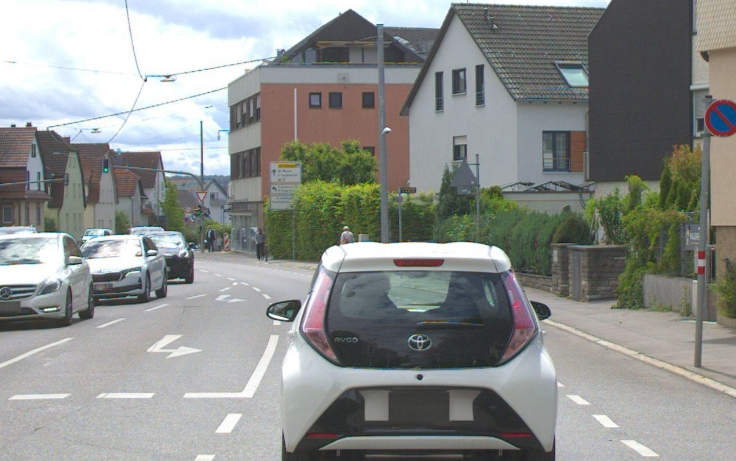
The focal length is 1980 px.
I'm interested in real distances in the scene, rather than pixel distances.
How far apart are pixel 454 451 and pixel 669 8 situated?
45.1 m

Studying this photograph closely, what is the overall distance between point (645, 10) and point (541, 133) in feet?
77.6

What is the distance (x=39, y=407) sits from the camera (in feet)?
55.7

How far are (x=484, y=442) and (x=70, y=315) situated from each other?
22.1 meters

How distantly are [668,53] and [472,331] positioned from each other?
1761 inches

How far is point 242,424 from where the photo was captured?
15.6 meters

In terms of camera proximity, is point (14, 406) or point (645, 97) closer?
point (14, 406)

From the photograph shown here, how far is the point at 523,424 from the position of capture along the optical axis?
1084cm

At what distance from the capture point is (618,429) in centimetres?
1560

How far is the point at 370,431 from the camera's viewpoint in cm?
1081

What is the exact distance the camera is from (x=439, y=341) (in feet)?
35.8

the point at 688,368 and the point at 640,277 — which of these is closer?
the point at 688,368

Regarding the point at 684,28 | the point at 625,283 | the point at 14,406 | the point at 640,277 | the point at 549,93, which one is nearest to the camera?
the point at 14,406

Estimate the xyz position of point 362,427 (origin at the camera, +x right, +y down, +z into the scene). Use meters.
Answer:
(-0.03, 1.06, 10.78)

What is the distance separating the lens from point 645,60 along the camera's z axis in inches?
2201

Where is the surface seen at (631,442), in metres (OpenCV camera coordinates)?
(1.94, 1.55, 14.59)

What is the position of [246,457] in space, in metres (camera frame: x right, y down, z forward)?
(-0.82, 1.51, 13.39)

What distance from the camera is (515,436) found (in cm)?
1078

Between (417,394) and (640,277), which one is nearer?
(417,394)

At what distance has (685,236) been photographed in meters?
32.9

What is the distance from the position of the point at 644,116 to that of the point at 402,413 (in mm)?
46062

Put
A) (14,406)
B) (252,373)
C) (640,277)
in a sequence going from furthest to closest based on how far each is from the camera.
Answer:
(640,277) > (252,373) > (14,406)

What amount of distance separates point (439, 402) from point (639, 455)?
3.24 metres
